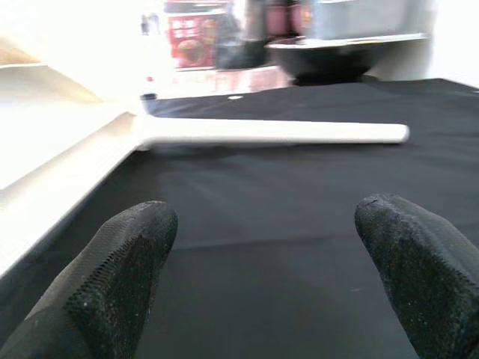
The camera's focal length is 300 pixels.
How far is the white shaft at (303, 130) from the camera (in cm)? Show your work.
Physical size ≈ 37.0 cm
Opposite edges: (141, 130), (409, 130)
Apparent size = 409 − 141 = 268 px
Distance = focal length × physical size ÷ apparent size = 300 × 37.0 ÷ 268 = 41.4 cm
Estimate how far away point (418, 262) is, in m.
0.070
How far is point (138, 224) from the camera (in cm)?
7.8
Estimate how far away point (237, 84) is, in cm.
93.5
